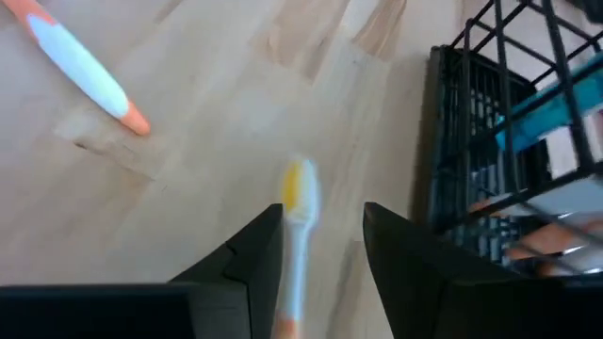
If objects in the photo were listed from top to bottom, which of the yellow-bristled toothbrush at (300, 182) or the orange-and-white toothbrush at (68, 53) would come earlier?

The orange-and-white toothbrush

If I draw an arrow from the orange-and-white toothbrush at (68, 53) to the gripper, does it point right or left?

Right

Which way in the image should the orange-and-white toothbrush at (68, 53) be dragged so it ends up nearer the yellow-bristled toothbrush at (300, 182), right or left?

Right

